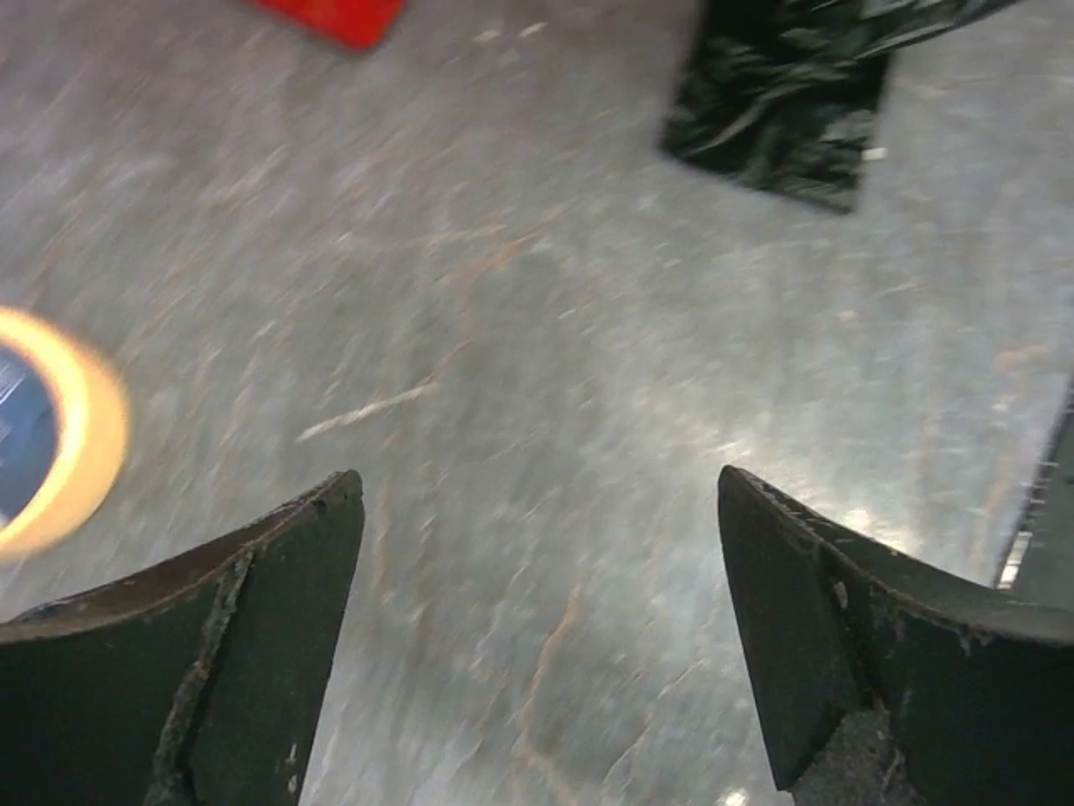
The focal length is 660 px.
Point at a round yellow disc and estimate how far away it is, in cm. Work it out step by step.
Location: (88, 398)
Edges: (64, 334), (64, 534)
Span in the image = 534 - 334 = 200 px
Physical span ≈ 8.9 cm
Depth = focal length · physical span / span in the image = 660 · 8.9 / 200 = 29.4 cm
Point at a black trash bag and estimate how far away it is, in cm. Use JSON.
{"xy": [777, 101], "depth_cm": 36.6}
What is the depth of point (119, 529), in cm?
30.3
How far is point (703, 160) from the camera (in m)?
0.358
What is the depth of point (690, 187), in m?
0.355
